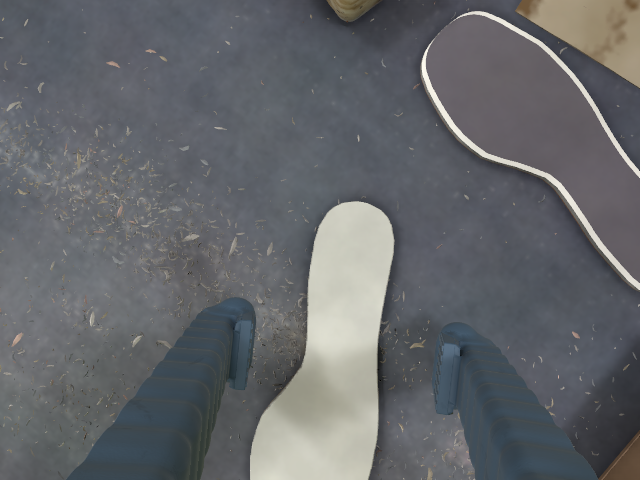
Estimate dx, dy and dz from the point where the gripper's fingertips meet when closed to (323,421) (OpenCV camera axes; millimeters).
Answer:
(-11, 62, 54)

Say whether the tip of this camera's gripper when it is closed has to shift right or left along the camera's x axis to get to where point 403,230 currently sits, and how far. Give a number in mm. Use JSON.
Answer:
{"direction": "right", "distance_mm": 46}

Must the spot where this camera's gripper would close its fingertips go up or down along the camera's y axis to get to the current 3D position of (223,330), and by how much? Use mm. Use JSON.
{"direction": "up", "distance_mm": 21}

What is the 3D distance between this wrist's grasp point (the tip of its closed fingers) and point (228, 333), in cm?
7.7

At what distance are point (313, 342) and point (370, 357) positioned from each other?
4.1 centimetres

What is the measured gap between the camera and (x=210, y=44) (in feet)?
1.173

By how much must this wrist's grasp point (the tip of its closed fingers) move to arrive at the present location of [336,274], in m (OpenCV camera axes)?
(-0.002, -0.042, 0.052)

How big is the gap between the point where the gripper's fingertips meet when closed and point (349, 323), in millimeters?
53

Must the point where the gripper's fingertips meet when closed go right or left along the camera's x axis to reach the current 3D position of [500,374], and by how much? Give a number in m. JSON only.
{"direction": "right", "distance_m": 0.064}

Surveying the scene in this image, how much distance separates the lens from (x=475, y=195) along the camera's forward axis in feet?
1.153

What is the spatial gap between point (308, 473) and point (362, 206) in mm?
192

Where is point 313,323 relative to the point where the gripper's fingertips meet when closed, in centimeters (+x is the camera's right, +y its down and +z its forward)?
(-1.8, -0.8, 5.3)

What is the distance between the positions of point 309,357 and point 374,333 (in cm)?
4.9

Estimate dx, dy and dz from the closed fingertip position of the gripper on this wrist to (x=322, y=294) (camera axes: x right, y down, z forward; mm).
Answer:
(-12, -28, 53)

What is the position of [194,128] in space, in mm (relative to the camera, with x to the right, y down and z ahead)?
(-91, -81, 359)

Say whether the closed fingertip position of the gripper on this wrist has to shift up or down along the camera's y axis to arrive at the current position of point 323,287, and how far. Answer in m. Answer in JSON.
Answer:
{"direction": "up", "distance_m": 0.033}

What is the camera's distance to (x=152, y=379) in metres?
0.160

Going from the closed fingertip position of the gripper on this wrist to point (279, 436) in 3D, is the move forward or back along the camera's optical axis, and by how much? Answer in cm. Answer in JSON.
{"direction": "forward", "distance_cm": 5.6}

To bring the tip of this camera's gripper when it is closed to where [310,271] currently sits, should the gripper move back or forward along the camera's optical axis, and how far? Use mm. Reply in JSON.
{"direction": "forward", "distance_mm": 53}

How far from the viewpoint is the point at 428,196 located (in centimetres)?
35.3
